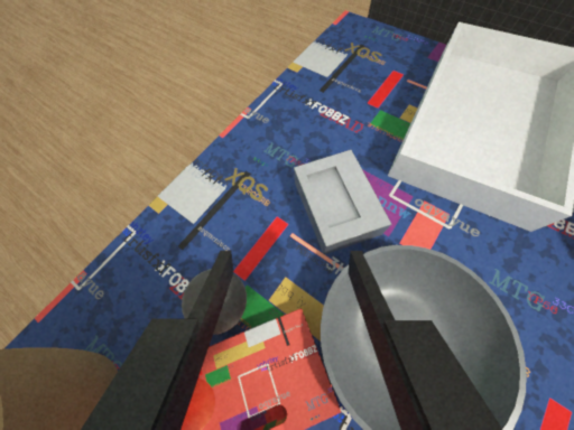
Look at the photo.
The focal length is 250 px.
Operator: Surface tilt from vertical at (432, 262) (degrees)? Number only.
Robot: 28
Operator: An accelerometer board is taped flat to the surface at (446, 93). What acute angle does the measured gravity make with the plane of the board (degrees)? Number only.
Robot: 90
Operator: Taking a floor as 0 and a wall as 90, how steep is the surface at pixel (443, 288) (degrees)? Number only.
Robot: 47
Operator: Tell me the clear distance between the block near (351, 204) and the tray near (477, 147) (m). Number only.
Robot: 0.030
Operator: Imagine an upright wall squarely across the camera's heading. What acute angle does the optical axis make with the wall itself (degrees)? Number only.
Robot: 23
